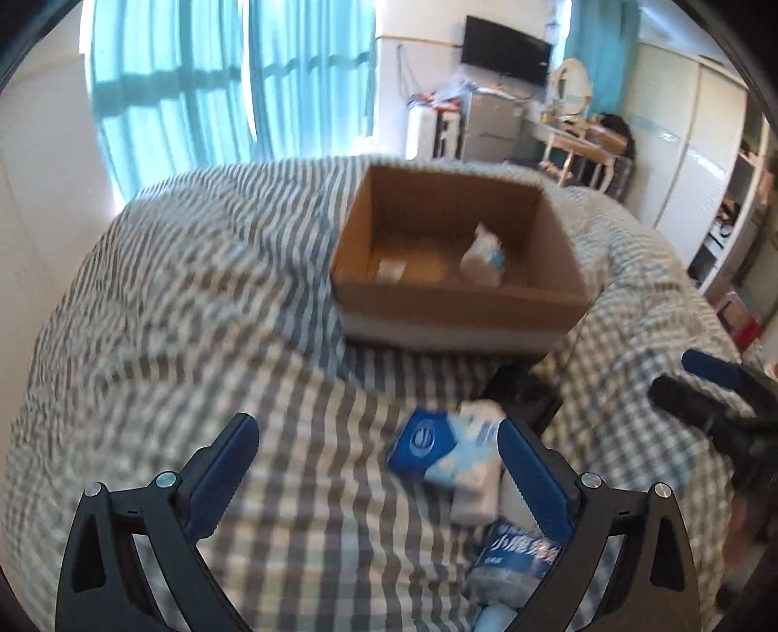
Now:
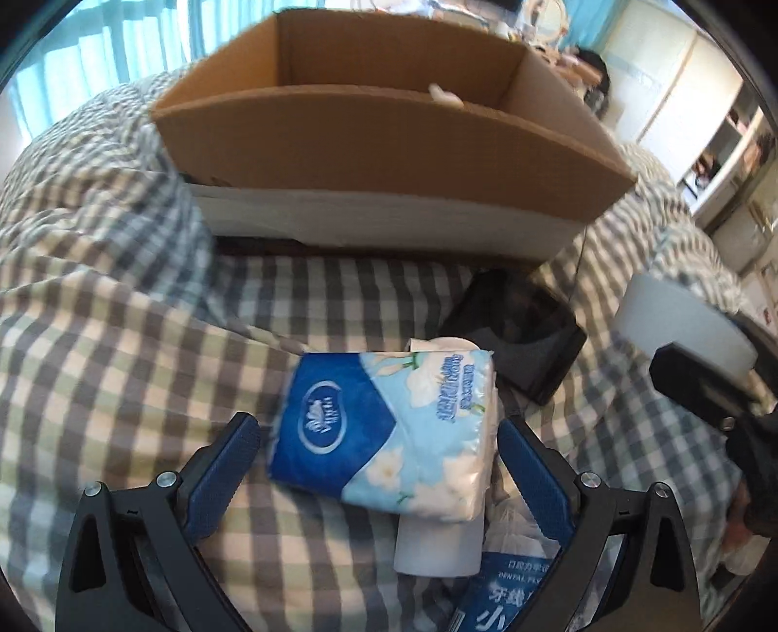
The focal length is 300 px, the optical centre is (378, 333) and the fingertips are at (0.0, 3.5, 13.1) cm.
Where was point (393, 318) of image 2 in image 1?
[452, 390]
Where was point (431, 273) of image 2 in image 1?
[473, 365]
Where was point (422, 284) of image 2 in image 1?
[469, 371]
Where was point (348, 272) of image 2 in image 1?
[426, 363]
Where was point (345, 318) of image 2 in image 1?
[426, 390]
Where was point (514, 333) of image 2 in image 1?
[519, 400]
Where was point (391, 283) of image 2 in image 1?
[451, 371]
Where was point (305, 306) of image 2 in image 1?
[403, 382]
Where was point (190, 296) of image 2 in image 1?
[332, 371]
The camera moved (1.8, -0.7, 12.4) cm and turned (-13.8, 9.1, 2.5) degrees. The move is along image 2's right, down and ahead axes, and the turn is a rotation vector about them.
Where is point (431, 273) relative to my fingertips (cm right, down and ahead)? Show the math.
Same point in image 1: (473, 365)
Lens distortion: too large to triangulate
Depth ~ 17.8 cm
Right of the camera = (x - centre x) * depth / focal length = (431 - 378) * 17.8 / 300 = 3.1 cm
Down from the camera = (y - centre y) * depth / focal length = (273 - 333) * 17.8 / 300 = -3.6 cm
From the fingertips = (right, down, depth) - fingertips = (3.1, -3.6, 17.8) - (0.0, 3.5, 13.1) = (3.1, -7.1, 4.7) cm
If I closed now, would that point be between the fingertips? no
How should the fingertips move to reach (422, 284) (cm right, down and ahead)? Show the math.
Same point in image 1: (469, 371)
Lens distortion: too large to triangulate
Depth ~ 17.3 cm
Right of the camera = (x - centre x) * depth / focal length = (422 - 378) * 17.3 / 300 = 2.5 cm
Down from the camera = (y - centre y) * depth / focal length = (284 - 333) * 17.3 / 300 = -2.8 cm
From the fingertips = (right, down, depth) - fingertips = (2.5, -2.8, 17.3) - (0.0, 3.5, 13.1) = (2.5, -6.3, 4.2) cm
If I closed now, would that point be between the fingertips? no
